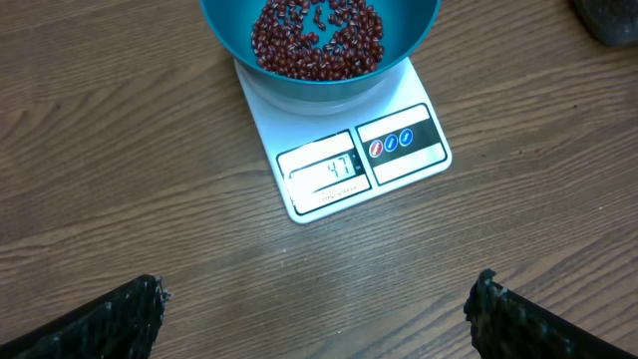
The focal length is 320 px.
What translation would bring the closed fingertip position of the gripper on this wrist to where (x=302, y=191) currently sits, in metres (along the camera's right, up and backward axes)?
(-0.014, 0.024, -0.177)

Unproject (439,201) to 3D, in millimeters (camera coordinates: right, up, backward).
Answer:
(106, -19, -290)

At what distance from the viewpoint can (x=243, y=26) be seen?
0.27m

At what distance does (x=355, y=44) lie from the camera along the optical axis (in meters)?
0.27

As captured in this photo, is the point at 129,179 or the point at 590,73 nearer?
the point at 129,179

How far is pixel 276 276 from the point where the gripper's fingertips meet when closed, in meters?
0.19

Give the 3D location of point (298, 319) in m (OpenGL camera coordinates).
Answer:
(-0.018, -0.115, -0.266)

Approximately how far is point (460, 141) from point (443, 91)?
53 mm

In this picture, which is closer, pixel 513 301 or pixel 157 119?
pixel 513 301

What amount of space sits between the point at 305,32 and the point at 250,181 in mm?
140

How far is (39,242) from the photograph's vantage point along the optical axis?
278 mm

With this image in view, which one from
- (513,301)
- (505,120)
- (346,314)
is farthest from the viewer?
(505,120)

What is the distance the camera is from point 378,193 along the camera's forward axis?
277 millimetres

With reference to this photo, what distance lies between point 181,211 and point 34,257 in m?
0.13

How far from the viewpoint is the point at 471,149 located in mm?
302

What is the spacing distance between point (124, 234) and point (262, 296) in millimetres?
133

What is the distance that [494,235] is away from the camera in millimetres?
284

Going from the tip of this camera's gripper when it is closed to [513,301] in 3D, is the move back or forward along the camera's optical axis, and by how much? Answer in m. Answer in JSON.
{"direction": "back", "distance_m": 0.017}

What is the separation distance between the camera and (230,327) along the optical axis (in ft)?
0.87

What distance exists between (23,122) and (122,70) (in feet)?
0.33

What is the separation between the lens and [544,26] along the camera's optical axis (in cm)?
33.3

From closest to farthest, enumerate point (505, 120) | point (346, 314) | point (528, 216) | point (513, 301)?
1. point (513, 301)
2. point (346, 314)
3. point (528, 216)
4. point (505, 120)

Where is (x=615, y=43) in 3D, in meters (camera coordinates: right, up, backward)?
(0.294, 0.136, -0.319)

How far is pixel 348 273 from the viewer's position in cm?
27.5

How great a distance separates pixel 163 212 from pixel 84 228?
7.0 cm

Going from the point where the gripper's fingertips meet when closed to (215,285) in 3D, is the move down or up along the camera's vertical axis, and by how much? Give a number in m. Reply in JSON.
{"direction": "down", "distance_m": 0.055}

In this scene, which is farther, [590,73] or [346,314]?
[590,73]
